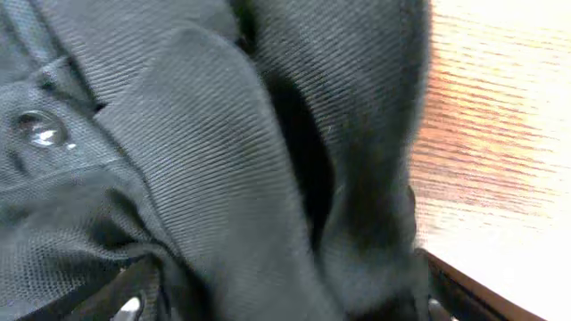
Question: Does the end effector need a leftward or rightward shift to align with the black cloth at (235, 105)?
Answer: left

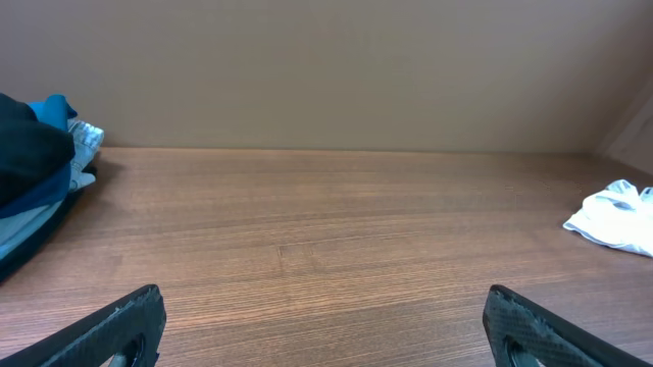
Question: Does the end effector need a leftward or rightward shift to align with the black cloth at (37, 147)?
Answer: left

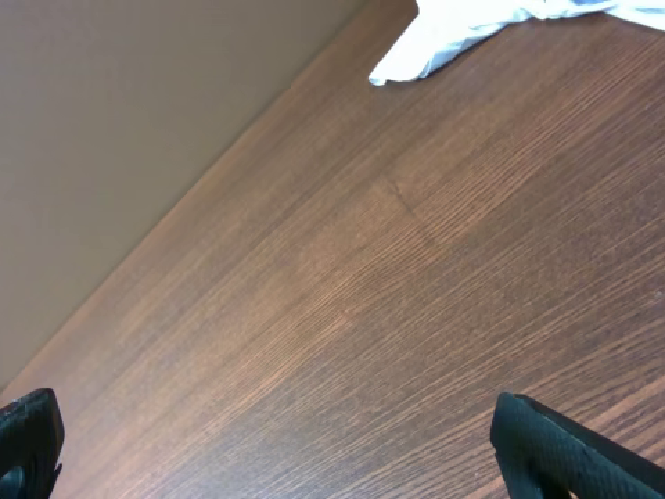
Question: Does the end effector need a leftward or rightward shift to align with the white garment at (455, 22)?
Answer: right

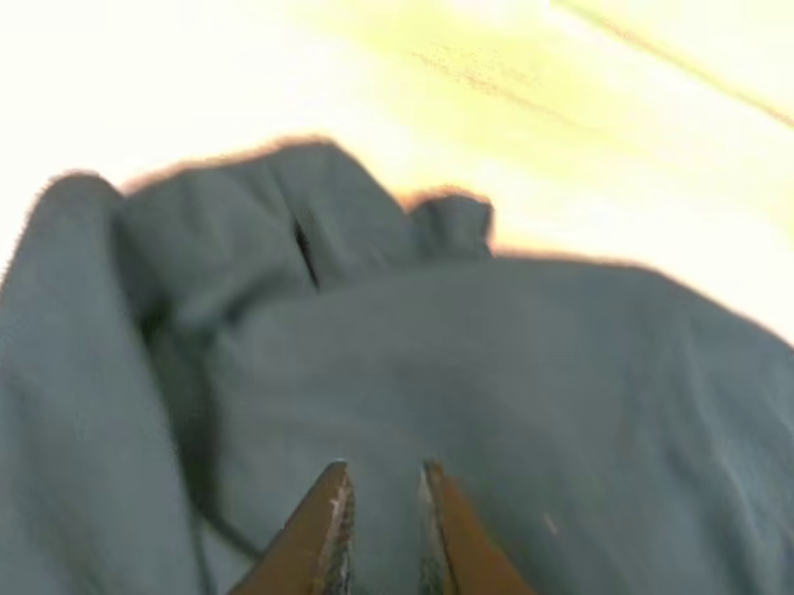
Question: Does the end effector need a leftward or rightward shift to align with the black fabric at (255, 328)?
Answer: left

